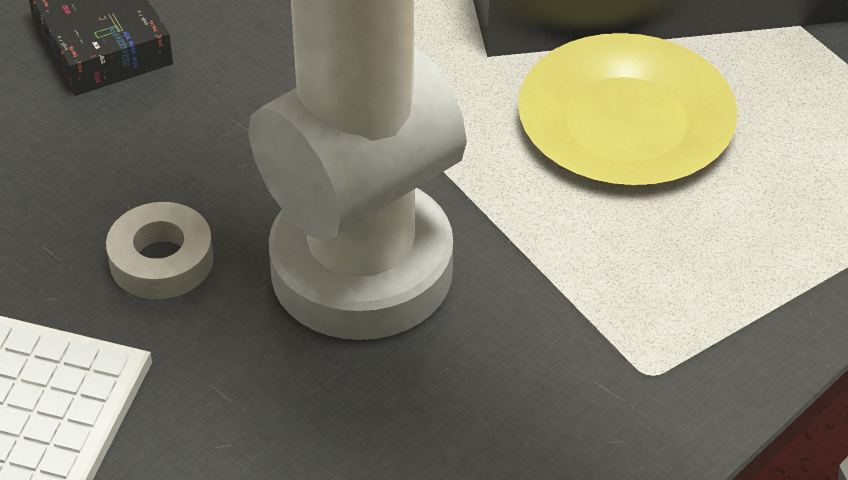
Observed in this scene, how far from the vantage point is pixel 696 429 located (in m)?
1.149

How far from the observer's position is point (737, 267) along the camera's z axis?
1.231 meters

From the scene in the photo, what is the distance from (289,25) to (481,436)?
0.385 meters

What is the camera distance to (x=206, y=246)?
1.221 meters

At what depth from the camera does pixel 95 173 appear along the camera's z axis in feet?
4.235

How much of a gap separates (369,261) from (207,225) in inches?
4.78

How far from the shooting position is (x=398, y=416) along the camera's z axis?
3.790 feet

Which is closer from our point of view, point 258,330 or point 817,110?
point 258,330

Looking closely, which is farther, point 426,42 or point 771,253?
point 426,42

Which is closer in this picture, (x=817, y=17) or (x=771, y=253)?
(x=771, y=253)

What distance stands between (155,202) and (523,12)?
28.8 cm

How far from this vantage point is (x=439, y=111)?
112.1 centimetres

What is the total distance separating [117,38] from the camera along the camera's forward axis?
1.337 meters

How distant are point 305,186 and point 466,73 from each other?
268 millimetres

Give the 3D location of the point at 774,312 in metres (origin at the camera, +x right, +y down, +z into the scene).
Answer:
(0.217, 0.045, 1.210)

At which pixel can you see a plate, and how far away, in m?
(627, 109), 1.322 m

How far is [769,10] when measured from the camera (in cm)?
137.0

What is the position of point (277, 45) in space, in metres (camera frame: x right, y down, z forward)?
(-0.103, -0.137, 1.376)
